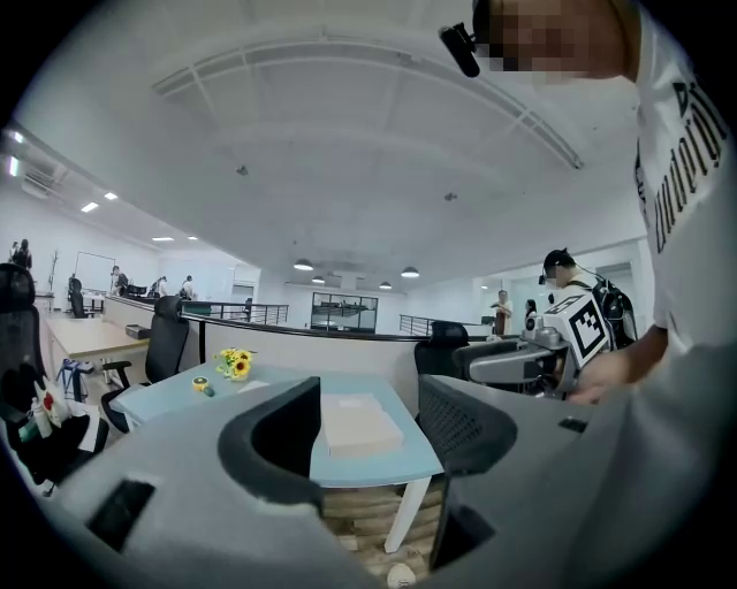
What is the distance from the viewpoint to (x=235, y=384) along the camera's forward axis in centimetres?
68.4

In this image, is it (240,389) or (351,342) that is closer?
(240,389)

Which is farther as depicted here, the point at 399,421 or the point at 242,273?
the point at 242,273

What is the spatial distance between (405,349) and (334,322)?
7.15 m

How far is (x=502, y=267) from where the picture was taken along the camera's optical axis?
300.4cm

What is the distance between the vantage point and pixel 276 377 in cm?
87.9

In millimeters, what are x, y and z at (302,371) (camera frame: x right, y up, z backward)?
(-428, -532, -1045)

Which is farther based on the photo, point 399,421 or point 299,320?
point 299,320

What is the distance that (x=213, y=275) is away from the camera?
4.73m

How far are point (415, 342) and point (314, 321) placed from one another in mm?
7360

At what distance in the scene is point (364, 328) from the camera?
8162mm

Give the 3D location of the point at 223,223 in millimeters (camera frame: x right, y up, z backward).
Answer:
(-2837, 1338, -2726)

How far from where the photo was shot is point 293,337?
107.6 centimetres

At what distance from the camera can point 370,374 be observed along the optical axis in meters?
1.12

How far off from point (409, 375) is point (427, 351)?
270 millimetres

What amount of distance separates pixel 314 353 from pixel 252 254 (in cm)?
443.2

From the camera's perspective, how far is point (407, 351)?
3.896 feet

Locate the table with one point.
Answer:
[386,469]
